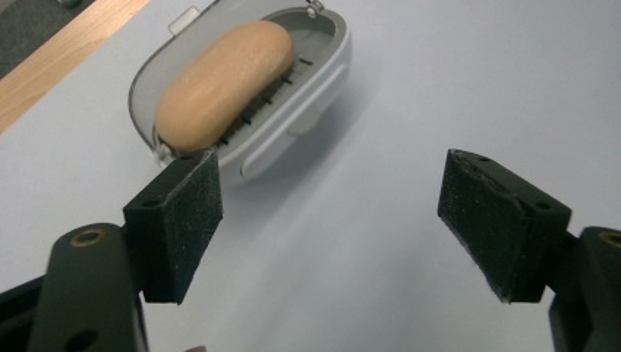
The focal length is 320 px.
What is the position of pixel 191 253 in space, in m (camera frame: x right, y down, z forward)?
(-0.031, 0.020, 0.083)

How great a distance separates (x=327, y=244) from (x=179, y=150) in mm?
102

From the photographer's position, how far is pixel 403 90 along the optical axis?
0.221m

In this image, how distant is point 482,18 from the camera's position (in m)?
0.234

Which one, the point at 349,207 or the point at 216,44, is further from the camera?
the point at 349,207

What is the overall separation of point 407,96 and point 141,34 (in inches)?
8.22

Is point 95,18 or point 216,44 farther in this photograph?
point 95,18

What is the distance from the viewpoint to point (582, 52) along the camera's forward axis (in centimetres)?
22.3

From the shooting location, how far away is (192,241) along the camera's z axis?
84mm

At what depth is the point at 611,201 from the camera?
0.195m

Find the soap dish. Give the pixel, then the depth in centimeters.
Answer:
(322,94), 17.2 centimeters

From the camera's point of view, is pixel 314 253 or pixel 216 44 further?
pixel 314 253

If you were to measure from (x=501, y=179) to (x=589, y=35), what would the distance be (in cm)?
23.1

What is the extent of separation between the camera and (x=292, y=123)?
167mm

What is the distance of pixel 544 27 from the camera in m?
0.229

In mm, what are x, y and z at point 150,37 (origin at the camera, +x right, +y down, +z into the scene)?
(-124, -107, 245)

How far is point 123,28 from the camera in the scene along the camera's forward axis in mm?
248

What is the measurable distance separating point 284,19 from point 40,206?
0.203 meters
